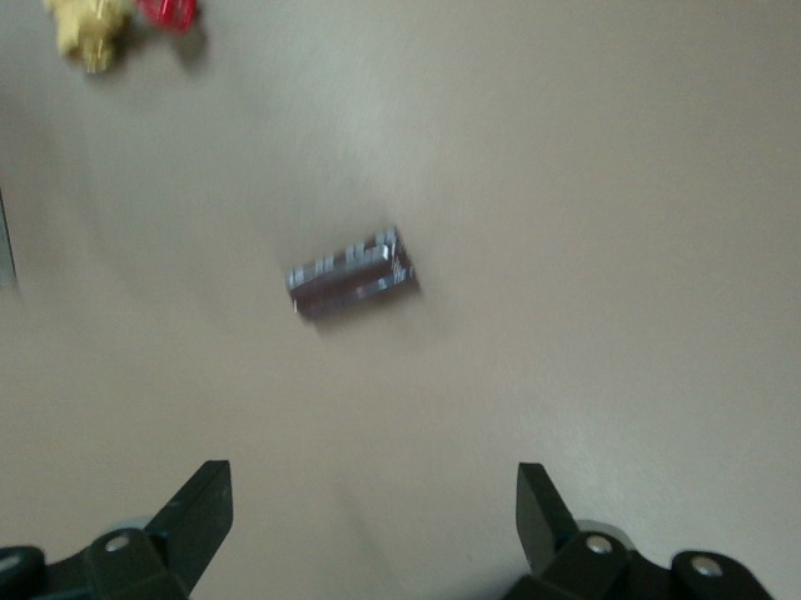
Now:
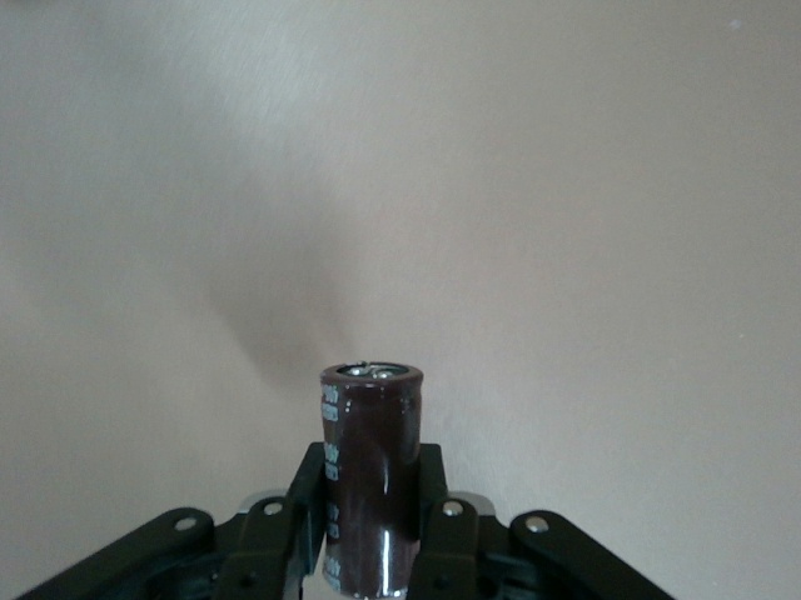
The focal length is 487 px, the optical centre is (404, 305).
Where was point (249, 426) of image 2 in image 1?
[350, 382]
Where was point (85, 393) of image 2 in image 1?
[227, 354]
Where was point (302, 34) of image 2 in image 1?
[381, 68]
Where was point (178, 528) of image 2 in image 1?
on the gripper
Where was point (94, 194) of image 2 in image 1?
[235, 202]
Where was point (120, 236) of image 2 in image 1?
[253, 232]
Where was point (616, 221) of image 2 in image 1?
[667, 189]
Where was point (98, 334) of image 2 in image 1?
[237, 307]
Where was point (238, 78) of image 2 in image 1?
[335, 107]
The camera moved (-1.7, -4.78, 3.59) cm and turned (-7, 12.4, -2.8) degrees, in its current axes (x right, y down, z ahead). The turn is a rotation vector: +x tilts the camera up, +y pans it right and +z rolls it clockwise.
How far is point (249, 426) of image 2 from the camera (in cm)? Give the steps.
In image 1: (350, 382)
Lens distortion: small
Corrected for the turn = (350, 382) rotated by (7, -12.4, 2.8) degrees = (238, 319)
Disparity in y = 319 - 426 = -107 px
Pixels from centre = 319 - 305 = 14 px
Depth = (focal length · move down - pixels from centre · move ahead) / disparity = (487 · (-4.78) - 14 · 3.59) / (-107) = (-2327.86 - 50.26) / (-107) = -2378.12 / (-107) = 22.2 cm
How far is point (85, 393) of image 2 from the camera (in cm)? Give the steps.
In image 1: (227, 354)
Lens distortion: small
Corrected for the turn = (227, 354) rotated by (7, -12.4, 2.8) degrees = (95, 284)
Disparity in y = 284 - 393 = -109 px
Pixels from centre = 284 - 305 = -21 px
Depth = (focal length · move down - pixels from centre · move ahead) / disparity = (487 · (-4.78) - (-21) · 3.59) / (-109) = (-2327.86 - (-75.39)) / (-109) = -2252.47 / (-109) = 20.7 cm
